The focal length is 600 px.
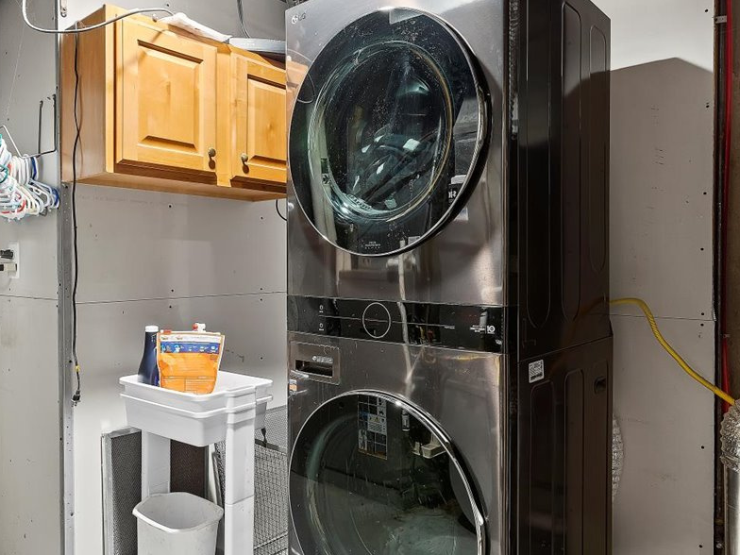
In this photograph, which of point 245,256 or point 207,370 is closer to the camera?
point 207,370

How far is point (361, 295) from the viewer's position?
1.57 meters

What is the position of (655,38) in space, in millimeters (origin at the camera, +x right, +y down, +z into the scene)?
(953, -801, 2028)

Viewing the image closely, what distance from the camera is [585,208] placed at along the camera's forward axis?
5.58 feet

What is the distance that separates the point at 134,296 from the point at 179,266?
0.25 metres

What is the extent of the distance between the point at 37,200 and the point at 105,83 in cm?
52

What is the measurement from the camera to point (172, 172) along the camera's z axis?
85.4 inches

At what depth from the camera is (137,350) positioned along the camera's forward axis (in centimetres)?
245

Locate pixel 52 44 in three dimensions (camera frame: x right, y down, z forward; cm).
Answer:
(-117, -86, 219)

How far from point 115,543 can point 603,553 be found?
1.79 meters

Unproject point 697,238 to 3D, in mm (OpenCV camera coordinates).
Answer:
(1056, -127, 1972)

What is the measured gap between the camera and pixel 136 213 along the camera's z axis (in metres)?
2.44

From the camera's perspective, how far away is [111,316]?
7.73ft

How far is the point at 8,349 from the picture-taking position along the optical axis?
248 cm

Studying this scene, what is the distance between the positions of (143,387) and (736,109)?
2248 mm

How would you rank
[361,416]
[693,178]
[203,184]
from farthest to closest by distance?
1. [203,184]
2. [693,178]
3. [361,416]

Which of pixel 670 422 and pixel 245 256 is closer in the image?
pixel 670 422

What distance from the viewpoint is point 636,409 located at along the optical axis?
2095mm

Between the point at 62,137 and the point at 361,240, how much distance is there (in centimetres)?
134

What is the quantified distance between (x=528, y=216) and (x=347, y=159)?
0.50 meters

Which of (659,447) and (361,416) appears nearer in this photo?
(361,416)

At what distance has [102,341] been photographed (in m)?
2.33

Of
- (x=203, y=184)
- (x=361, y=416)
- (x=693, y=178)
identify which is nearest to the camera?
(x=361, y=416)
